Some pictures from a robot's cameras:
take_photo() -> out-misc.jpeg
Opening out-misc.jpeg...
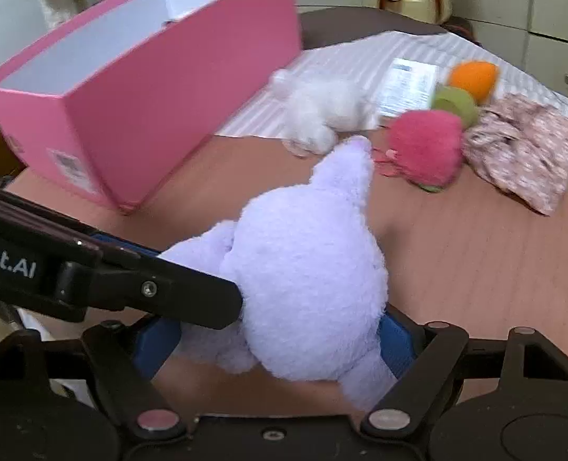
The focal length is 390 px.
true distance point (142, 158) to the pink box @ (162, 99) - 4.6 cm
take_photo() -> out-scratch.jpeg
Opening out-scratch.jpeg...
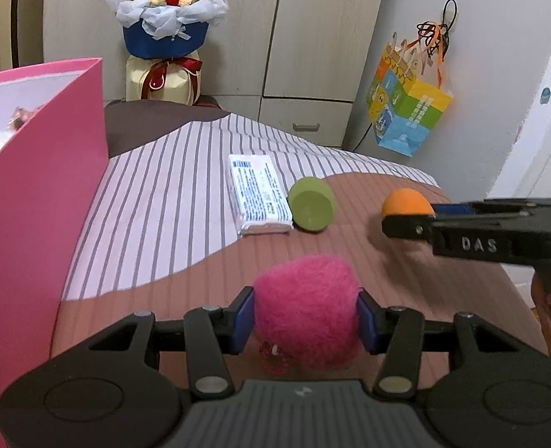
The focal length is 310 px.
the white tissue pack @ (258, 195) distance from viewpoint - 24.7 cm
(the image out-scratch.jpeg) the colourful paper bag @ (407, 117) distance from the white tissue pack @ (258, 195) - 54.8 cm
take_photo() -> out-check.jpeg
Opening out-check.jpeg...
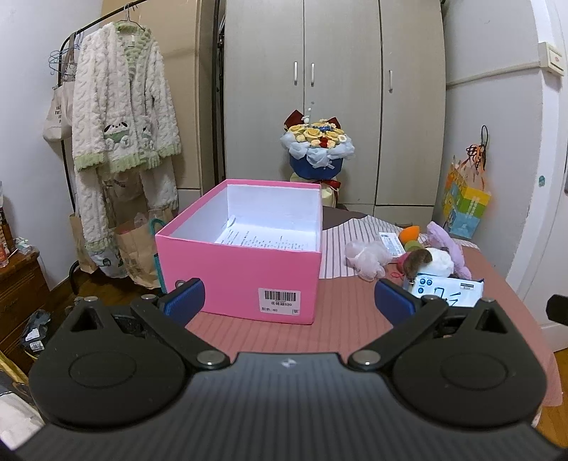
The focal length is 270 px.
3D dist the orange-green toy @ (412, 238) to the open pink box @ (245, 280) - 36.0 cm
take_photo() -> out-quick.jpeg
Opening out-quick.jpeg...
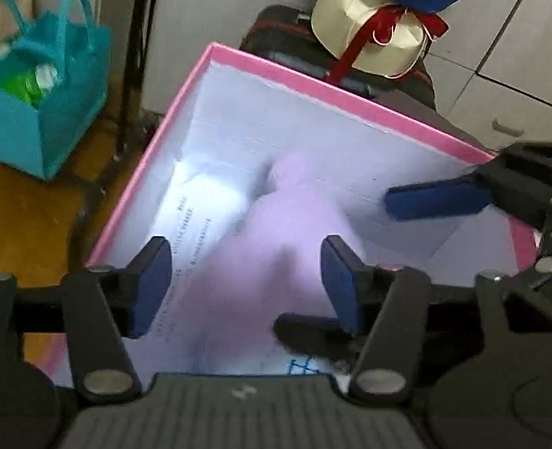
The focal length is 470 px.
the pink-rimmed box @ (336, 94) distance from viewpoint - 24.7 cm
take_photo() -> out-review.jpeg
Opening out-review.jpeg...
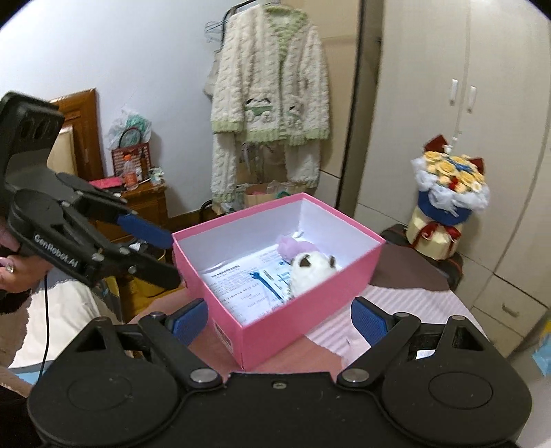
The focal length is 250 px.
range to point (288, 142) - 112.1 cm
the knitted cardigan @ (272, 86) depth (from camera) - 92.0 cm
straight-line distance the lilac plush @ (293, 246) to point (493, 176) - 80.6 cm
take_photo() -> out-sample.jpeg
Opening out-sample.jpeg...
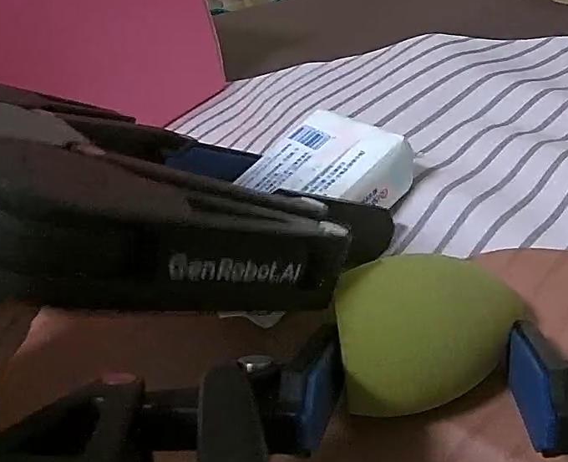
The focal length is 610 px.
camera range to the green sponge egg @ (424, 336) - 13.1 cm
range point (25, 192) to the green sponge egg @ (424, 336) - 8.6 cm
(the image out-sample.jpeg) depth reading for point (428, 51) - 29.9 cm
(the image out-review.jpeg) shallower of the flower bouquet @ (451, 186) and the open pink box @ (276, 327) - the open pink box
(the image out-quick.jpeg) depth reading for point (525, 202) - 16.7 cm
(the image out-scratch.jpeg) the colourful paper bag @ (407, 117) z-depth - 64.0 cm
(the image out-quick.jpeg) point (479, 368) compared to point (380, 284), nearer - point (479, 368)
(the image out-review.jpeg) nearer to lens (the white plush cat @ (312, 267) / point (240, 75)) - the white plush cat @ (312, 267)
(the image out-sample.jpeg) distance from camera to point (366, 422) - 15.8 cm
